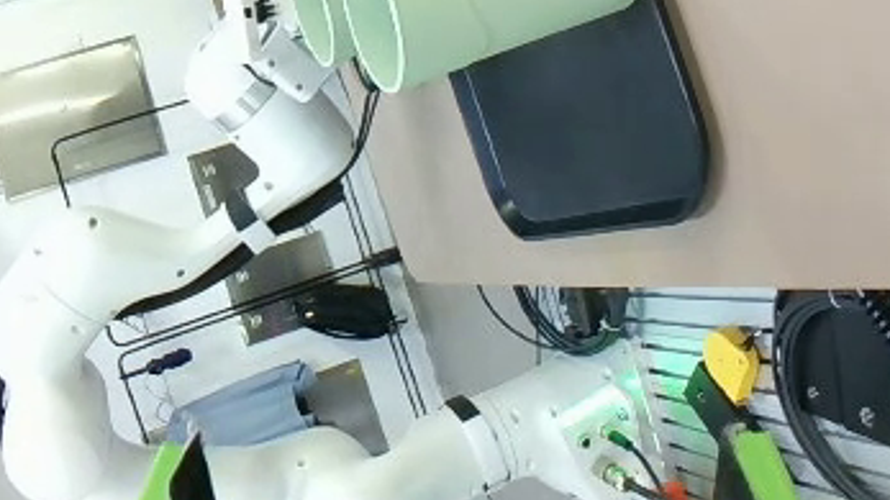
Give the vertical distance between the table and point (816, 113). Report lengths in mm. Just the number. 0
